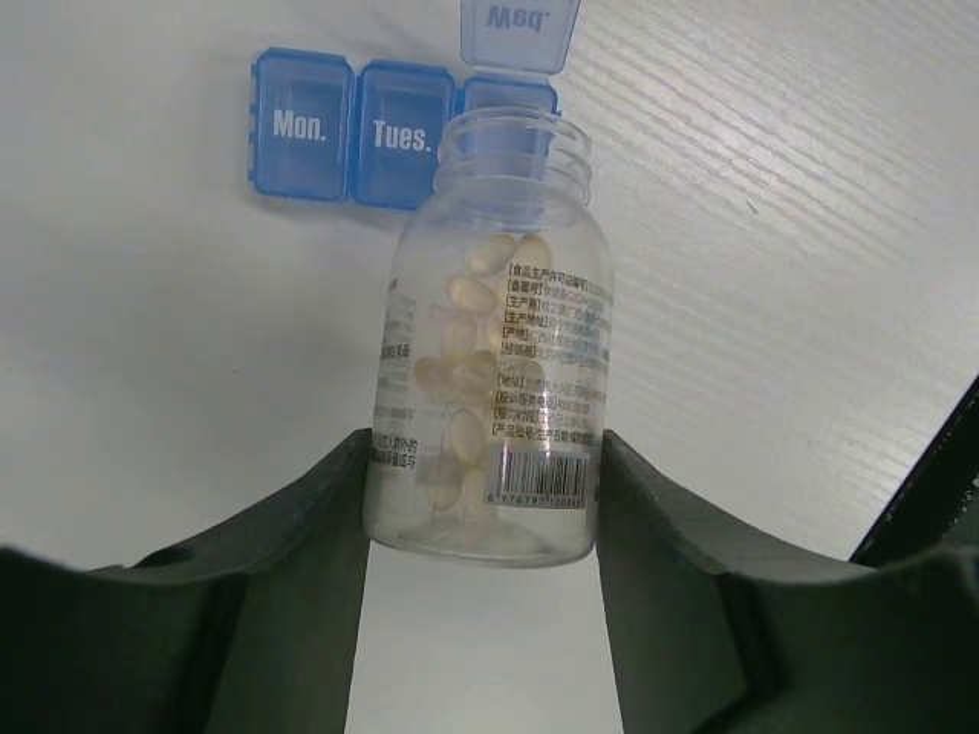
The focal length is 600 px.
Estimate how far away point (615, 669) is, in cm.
11.7
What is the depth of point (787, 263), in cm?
19.7
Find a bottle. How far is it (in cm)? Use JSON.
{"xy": [497, 328], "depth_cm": 11.4}
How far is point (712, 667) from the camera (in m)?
0.07
